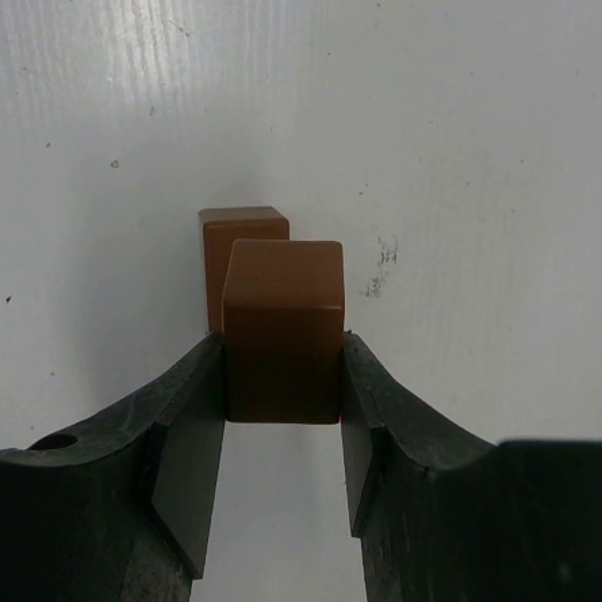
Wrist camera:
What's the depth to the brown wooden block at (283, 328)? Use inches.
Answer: Approximately 5.0in
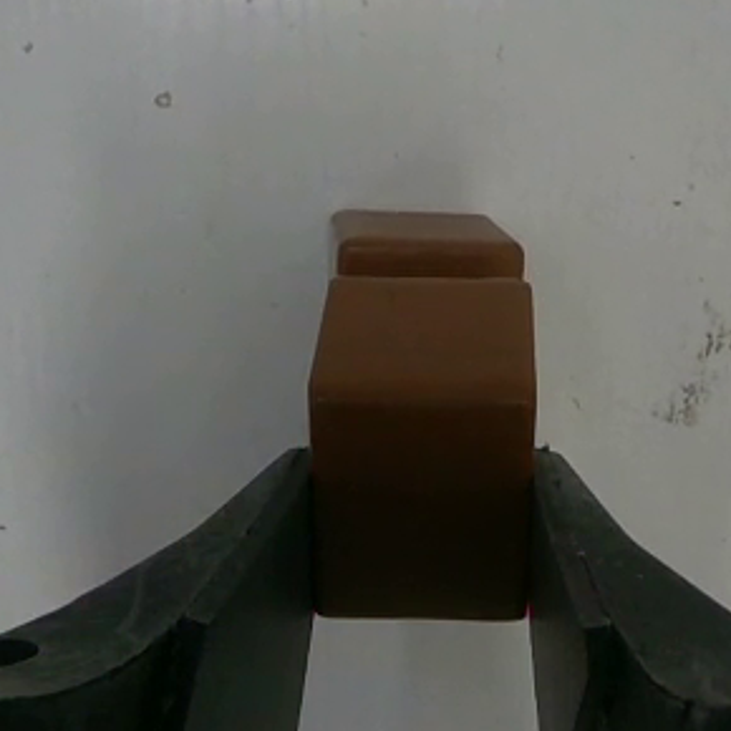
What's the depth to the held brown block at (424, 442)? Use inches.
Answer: Approximately 5.0in
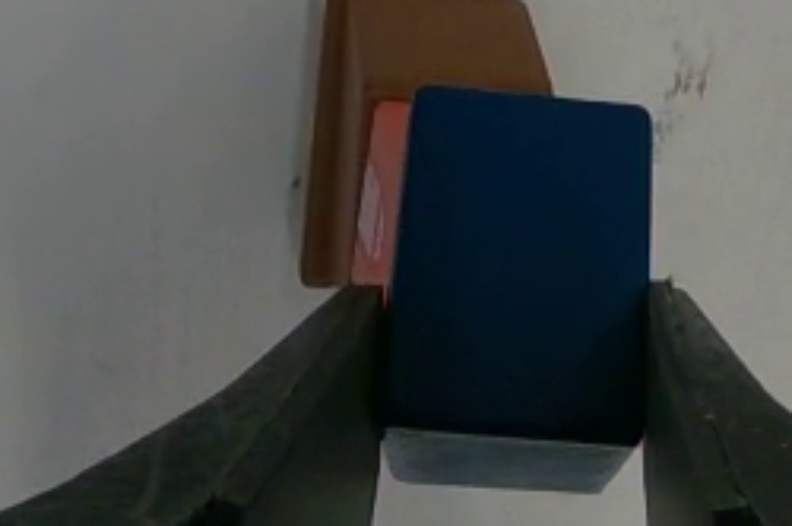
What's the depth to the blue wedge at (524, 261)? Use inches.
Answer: Approximately 5.6in
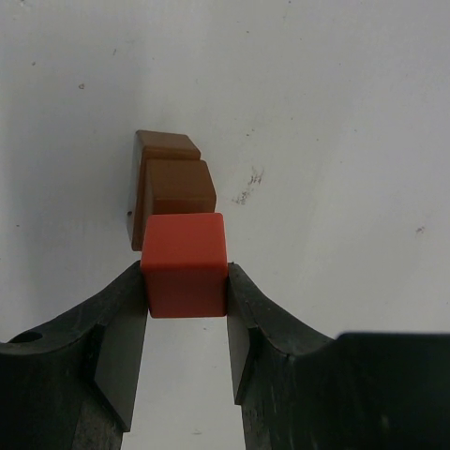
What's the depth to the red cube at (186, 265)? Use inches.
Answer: Approximately 5.0in
